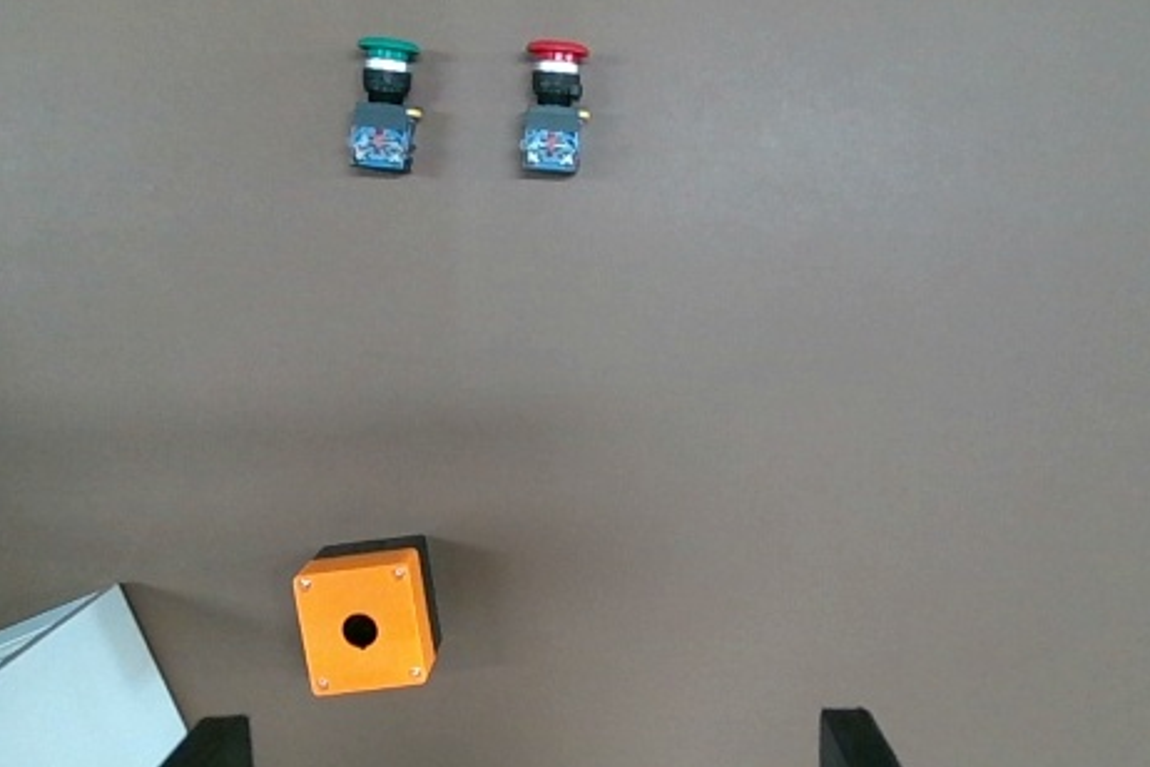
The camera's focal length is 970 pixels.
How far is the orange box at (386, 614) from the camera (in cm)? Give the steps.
Actual span ≈ 8.3 cm
Endpoints: (299, 625), (435, 608)
Apparent span = √((435 - 299)² + (625 - 608)²) = 137 px
Depth = focal length × actual span / apparent span = 970 × 8.3 / 137 = 58.8 cm
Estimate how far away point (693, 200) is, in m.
0.620
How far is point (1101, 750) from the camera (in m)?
0.669
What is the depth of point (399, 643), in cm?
59.2
